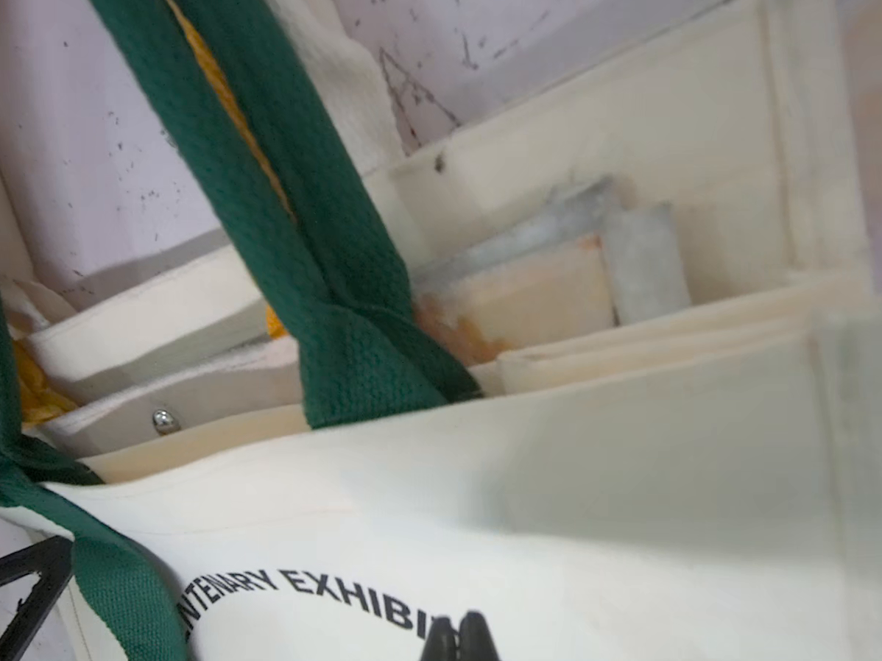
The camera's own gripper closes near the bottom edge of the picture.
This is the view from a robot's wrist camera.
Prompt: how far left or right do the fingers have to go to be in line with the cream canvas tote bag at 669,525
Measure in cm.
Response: right: 4.1 cm

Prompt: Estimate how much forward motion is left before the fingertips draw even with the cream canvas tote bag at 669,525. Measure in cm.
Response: 0.9 cm

